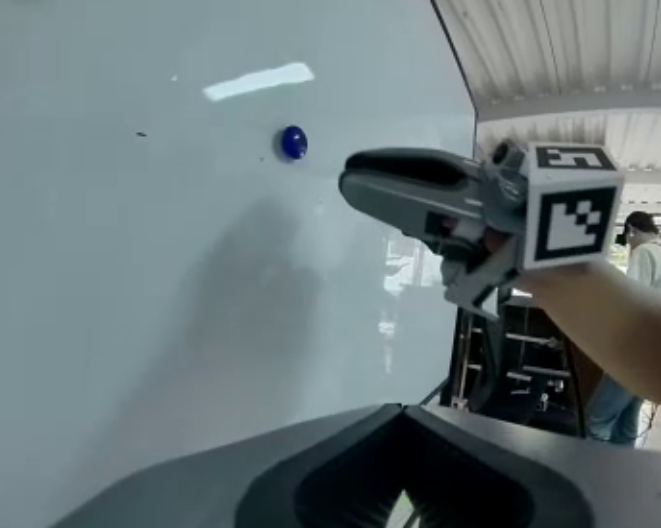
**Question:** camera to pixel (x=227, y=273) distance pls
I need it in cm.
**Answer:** Approximately 22.7cm.

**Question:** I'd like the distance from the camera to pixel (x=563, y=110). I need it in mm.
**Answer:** Looks like 1816mm.

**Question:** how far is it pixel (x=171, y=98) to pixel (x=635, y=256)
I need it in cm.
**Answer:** About 167.1cm.

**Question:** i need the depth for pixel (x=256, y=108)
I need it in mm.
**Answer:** Somewhere near 227mm.

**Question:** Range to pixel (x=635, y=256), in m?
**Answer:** About 0.890m.

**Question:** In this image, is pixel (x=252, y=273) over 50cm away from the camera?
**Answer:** No

